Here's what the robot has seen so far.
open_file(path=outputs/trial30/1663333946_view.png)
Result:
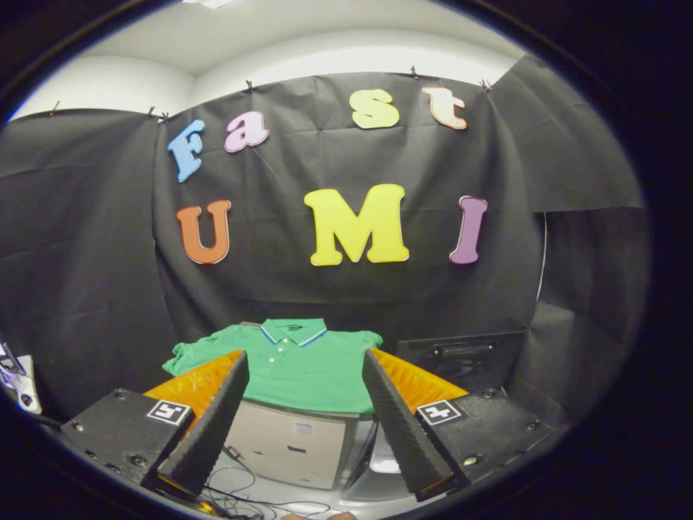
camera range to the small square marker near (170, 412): 1.9 inches
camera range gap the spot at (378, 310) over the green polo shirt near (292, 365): 20.7 inches
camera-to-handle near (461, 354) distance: 18.6 inches
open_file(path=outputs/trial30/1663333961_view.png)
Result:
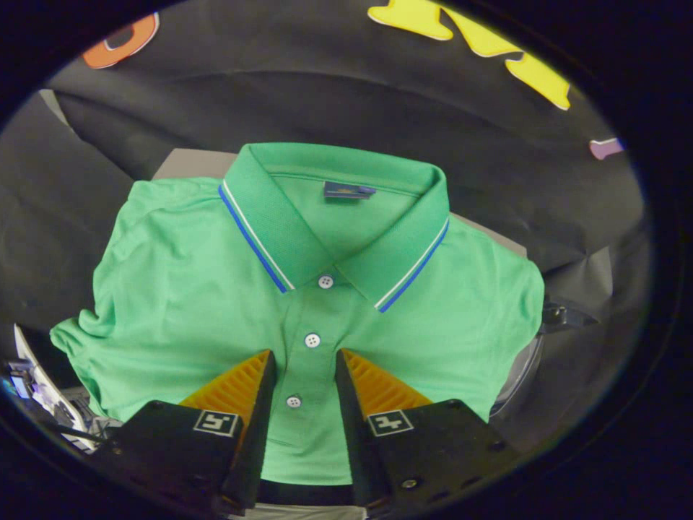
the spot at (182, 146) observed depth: 19.5 inches
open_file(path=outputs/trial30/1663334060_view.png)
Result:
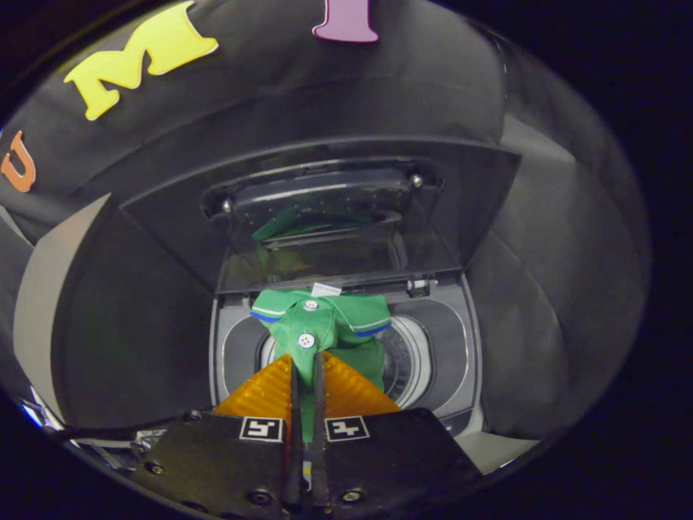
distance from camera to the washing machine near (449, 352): 11.5 inches
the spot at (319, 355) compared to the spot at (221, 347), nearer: the spot at (319, 355)
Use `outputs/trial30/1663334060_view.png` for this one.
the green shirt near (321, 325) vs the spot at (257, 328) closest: the green shirt near (321, 325)
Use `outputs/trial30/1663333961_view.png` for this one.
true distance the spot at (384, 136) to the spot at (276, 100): 10.8 inches
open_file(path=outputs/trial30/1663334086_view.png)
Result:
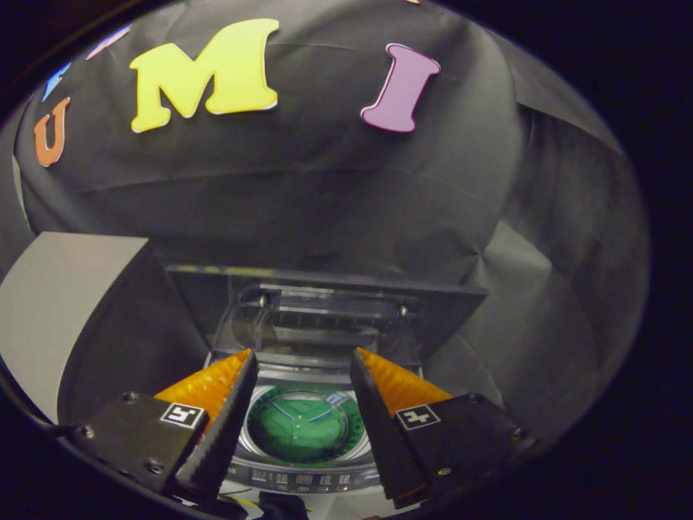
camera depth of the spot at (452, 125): 17.1 inches
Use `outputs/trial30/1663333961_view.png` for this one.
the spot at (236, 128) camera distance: 18.5 inches
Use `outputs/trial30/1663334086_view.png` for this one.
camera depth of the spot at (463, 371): 23.7 inches
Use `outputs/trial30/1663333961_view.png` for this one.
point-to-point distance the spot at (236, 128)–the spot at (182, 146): 8.2 inches
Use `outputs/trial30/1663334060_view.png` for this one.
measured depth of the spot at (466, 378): 10.3 inches
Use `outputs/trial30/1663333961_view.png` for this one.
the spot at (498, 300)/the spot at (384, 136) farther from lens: the spot at (384, 136)
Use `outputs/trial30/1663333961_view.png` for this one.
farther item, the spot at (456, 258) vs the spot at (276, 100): the spot at (276, 100)
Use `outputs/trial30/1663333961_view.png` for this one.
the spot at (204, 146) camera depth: 20.4 inches
